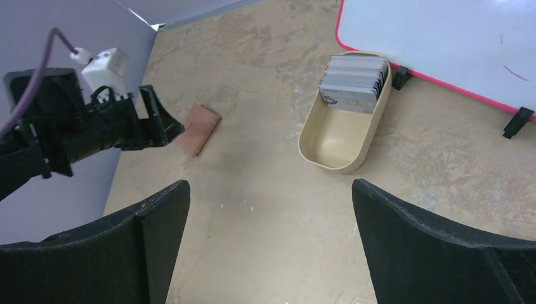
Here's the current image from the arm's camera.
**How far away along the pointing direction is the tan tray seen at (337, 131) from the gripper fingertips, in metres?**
About 0.232 m along the axis.

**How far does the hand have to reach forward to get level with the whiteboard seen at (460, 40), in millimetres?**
Around 237 mm forward.

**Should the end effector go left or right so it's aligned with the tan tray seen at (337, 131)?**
Going by the photo, right.

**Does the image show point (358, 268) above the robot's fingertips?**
No.

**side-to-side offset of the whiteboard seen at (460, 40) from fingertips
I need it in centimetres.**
23.2 cm right, more or less.

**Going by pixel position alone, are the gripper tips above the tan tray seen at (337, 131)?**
No.

